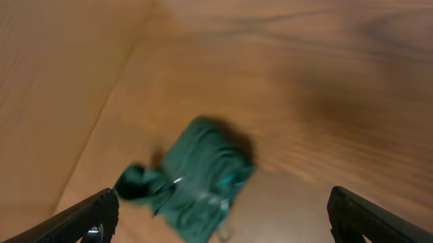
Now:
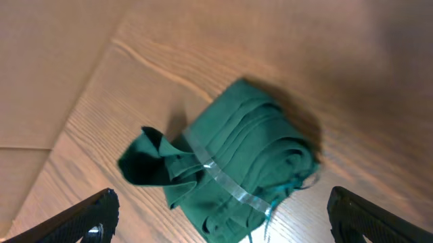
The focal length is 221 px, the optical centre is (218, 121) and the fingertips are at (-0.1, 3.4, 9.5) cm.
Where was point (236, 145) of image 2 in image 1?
[196, 161]
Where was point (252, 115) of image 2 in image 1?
[204, 139]
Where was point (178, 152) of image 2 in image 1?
[157, 175]
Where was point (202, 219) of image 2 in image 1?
[176, 215]
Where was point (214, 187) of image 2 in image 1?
[184, 194]
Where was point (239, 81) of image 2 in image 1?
[195, 119]
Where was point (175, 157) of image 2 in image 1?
[155, 179]
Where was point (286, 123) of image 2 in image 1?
[227, 140]
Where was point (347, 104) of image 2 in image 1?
[265, 122]
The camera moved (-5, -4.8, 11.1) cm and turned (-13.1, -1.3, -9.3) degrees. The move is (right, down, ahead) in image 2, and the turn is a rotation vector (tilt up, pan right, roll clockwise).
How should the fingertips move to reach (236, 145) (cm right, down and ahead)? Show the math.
Match in image 1: (196, 161)
Lens distortion: small
With the camera's turn undone = (196, 161) rotated by (13.1, 1.3, 9.3) degrees = (199, 107)
Shift in y = 107 - 145 = -38 px
Pixels from centre = 107 - 121 = -14 px
Depth = (focal length * move down - pixels from centre * move ahead) / shift = (221 * (-4.8) - (-14) * 11.1) / (-38) = (-1060.8 - (-155.4)) / (-38) = -905.4 / (-38) = 23.8 cm
Right of the camera = (x - centre x) * depth / focal length = (236 - 218) * 23.8 / 221 = 1.9 cm
Down from the camera = (y - centre y) * depth / focal length = (145 - 121) * 23.8 / 221 = 2.6 cm
From the fingertips = (right, down, depth) - fingertips = (1.9, 2.6, 23.8) - (-0.1, 3.4, 9.5) = (2.0, -0.8, 14.3) cm
Between the fingers? no
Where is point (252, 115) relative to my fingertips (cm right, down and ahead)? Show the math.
Match in image 1: (204, 139)
Lens distortion: small
With the camera's turn undone = (204, 139) rotated by (13.1, 1.3, 9.3) degrees = (210, 86)
Shift in x = 210 - 252 = -42 px
Pixels from centre = 210 - 218 = -8 px
Depth = (focal length * move right - pixels from centre * move ahead) / shift = (221 * (-5) - (-8) * 11.1) / (-42) = (-1105 - (-88.8)) / (-42) = -1016.2 / (-42) = 24.2 cm
Right of the camera = (x - centre x) * depth / focal length = (252 - 218) * 24.2 / 221 = 3.7 cm
Down from the camera = (y - centre y) * depth / focal length = (115 - 121) * 24.2 / 221 = -0.7 cm
From the fingertips = (right, down, depth) - fingertips = (3.7, -0.7, 24.2) - (-0.1, 3.4, 9.5) = (3.8, -4.1, 14.7) cm
Between the fingers? no
